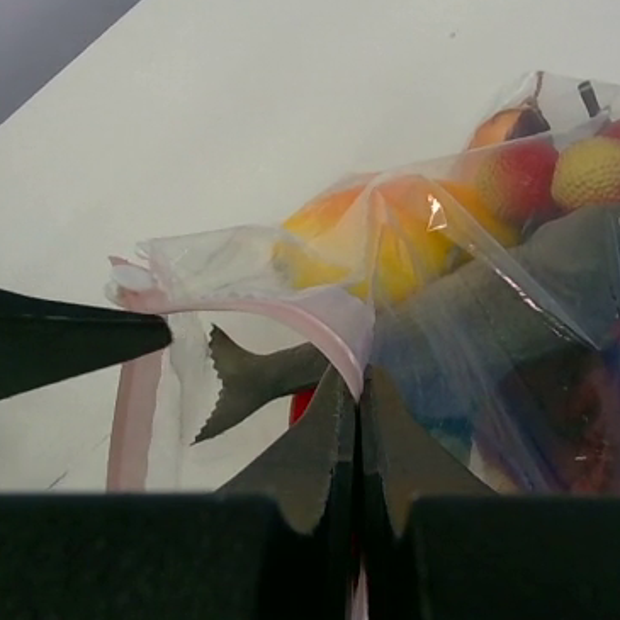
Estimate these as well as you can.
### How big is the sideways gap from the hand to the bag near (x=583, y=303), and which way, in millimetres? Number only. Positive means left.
-81

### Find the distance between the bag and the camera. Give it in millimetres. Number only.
240

